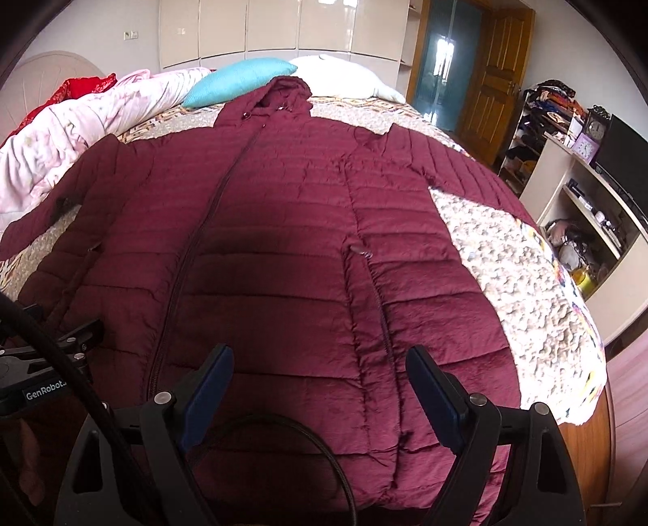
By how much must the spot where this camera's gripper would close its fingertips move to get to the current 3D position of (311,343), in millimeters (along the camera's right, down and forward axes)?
(-6, 3, 19)

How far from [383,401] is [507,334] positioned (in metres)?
0.143

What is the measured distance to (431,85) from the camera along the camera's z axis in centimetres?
211.2

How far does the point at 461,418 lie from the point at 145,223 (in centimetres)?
29.6

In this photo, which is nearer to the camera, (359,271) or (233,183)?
(359,271)

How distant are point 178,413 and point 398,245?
0.636 feet

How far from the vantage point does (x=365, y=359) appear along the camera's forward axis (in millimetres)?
143

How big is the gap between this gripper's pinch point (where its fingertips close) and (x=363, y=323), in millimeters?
41

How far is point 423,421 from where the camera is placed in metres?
0.119

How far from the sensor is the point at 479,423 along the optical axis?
2.13 inches

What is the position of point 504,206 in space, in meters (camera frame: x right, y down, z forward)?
(0.291, -0.112, 0.301)

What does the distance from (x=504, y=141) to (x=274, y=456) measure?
2.743 m

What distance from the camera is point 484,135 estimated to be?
1.904 metres

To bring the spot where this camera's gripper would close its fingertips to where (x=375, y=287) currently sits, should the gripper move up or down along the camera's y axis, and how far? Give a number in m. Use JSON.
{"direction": "up", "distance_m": 0.030}

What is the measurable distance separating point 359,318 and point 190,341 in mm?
111

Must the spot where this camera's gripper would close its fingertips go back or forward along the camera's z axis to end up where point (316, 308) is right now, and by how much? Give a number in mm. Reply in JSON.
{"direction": "forward", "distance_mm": 34}

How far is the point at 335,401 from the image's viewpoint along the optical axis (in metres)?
0.128

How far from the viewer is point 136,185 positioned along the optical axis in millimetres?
261

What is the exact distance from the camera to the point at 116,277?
166 mm

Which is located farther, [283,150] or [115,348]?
[283,150]

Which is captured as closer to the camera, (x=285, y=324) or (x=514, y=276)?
(x=285, y=324)

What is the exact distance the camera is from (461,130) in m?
2.323

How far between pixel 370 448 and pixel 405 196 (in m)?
0.242

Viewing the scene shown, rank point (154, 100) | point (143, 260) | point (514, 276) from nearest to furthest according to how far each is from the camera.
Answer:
point (143, 260) < point (514, 276) < point (154, 100)

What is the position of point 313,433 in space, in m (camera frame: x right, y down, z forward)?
(-0.003, 0.085, 0.118)

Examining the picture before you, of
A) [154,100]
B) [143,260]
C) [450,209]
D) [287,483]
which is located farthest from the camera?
[154,100]

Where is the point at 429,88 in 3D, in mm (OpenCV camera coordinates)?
(1345, -2310, 2149)
